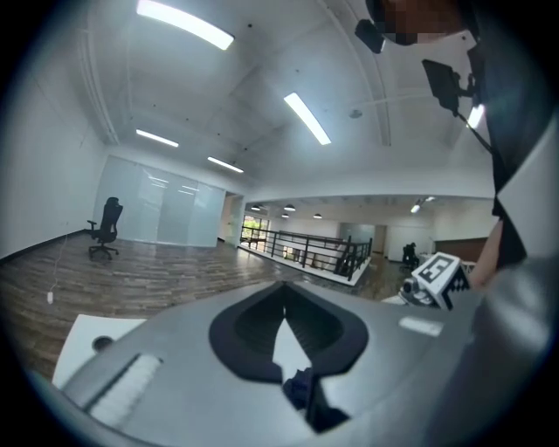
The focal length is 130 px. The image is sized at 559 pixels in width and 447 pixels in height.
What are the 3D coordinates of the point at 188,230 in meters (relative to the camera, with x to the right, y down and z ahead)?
(-2.952, 0.386, 3.780)

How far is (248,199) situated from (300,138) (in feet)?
9.980

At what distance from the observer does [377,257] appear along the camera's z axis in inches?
159.15

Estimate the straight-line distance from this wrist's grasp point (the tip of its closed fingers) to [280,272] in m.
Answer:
3.132

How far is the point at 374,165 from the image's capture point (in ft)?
8.684

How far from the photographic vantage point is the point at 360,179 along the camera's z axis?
2.796 meters

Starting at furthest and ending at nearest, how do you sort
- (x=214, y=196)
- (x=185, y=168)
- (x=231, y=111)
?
(x=214, y=196)
(x=185, y=168)
(x=231, y=111)

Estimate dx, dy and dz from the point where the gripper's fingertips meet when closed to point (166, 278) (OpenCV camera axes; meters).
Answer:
(-1.712, 0.855, 1.419)

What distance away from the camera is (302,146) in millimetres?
3319

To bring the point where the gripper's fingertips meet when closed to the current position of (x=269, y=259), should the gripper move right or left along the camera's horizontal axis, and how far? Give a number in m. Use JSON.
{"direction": "left", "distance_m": 0.315}

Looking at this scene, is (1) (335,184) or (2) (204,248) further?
(2) (204,248)

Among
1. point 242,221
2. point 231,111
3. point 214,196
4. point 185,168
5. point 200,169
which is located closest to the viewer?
point 231,111

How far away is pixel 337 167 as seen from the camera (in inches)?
126.43

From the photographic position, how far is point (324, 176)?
3385 millimetres

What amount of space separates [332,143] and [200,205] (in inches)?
173.73

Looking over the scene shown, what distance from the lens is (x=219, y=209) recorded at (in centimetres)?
460.0

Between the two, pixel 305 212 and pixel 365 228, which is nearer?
pixel 365 228

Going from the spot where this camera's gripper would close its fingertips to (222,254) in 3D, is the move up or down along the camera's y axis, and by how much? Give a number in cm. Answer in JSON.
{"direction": "down", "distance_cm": 101.3}

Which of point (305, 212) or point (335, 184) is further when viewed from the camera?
point (305, 212)

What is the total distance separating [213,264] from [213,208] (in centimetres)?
237.1

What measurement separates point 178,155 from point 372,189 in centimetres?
555.0

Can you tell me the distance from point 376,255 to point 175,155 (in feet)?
25.148

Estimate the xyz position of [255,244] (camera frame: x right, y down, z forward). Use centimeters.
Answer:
(-92.8, 98.4, 508.3)

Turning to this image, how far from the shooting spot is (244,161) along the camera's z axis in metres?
4.583

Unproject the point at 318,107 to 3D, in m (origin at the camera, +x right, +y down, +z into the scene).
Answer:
(0.764, -2.167, 2.047)

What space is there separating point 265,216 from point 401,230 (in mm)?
5309

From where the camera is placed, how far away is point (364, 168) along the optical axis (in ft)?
9.119
